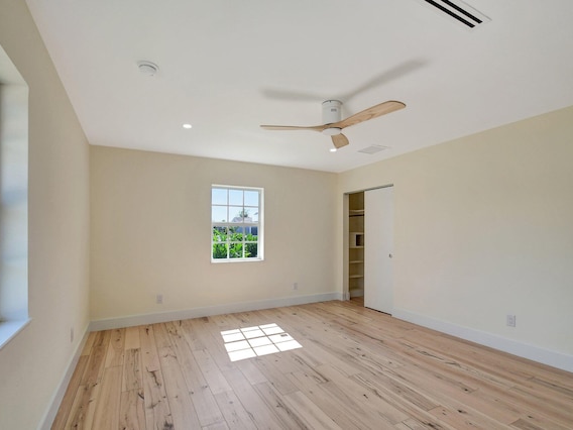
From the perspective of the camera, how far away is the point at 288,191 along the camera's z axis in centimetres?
526

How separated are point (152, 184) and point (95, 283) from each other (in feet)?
5.08

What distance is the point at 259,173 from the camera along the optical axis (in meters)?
4.99

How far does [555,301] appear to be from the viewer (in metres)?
2.95

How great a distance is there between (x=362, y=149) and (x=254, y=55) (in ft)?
8.53

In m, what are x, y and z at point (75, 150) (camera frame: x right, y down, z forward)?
(-2.12, -0.64, 2.78)

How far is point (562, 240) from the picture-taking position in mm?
2924

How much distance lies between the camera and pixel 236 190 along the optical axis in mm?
4908

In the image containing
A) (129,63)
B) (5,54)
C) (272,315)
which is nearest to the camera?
(5,54)

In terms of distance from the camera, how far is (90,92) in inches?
93.7

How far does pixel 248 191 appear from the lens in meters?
5.02

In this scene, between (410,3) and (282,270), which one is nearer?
(410,3)

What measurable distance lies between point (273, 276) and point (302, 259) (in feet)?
2.14

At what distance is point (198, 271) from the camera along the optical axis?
4.40 metres

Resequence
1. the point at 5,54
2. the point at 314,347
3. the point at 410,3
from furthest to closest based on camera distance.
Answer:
1. the point at 314,347
2. the point at 410,3
3. the point at 5,54

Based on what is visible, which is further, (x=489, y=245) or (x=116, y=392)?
(x=489, y=245)

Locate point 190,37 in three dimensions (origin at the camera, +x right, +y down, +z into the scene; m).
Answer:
(-0.60, -1.10, 1.75)

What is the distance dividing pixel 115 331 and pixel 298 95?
12.2 ft

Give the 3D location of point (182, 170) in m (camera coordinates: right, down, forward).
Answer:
(-1.61, -0.69, 4.34)

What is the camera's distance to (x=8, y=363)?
1.22m

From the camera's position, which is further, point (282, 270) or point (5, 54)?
point (282, 270)

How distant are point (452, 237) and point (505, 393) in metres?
1.84

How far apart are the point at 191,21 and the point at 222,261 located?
11.7 feet
